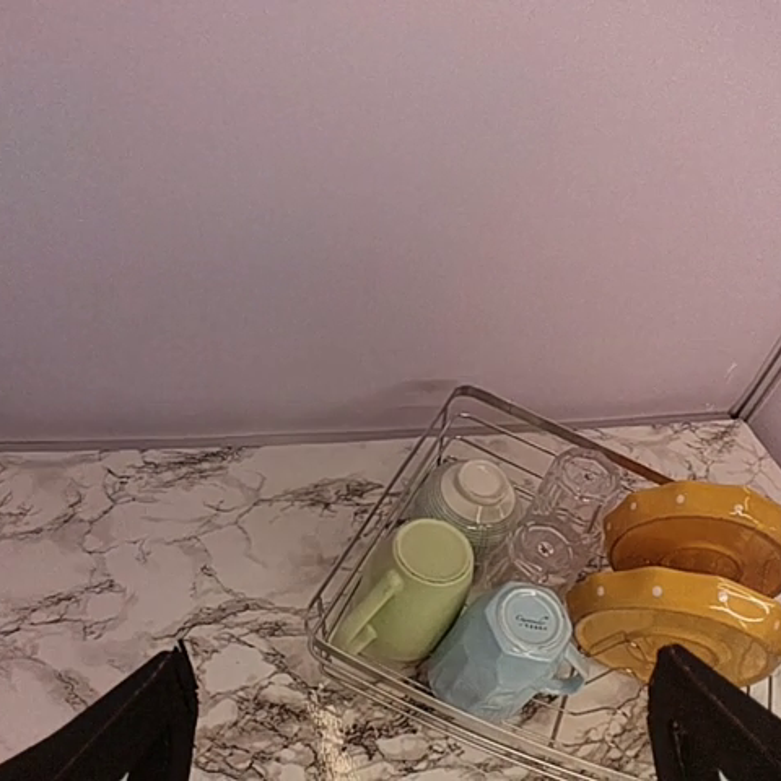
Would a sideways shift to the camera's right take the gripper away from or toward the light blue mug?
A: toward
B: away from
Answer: A
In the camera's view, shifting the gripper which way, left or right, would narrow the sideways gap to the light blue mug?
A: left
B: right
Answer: B
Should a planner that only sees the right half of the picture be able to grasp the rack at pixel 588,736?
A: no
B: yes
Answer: B
